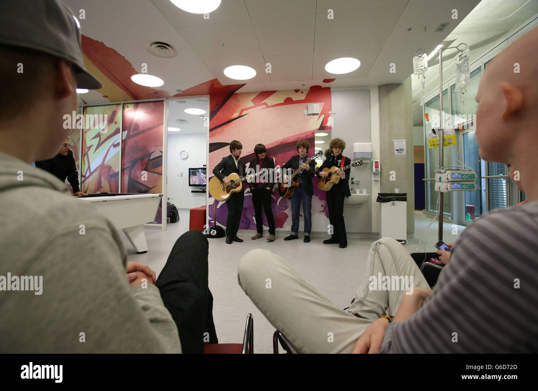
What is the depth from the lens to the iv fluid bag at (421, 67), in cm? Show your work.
Edge pixels: (418, 54), (419, 78)
Real size across the view: about 30.8 cm
Size in pixels = sqrt((419 - 418)^2 + (78 - 54)^2) = 24 px
Focal length: about 230 px
Depth = focal length * real size / size in pixels = 230 * 30.8 / 24 = 295.2 cm
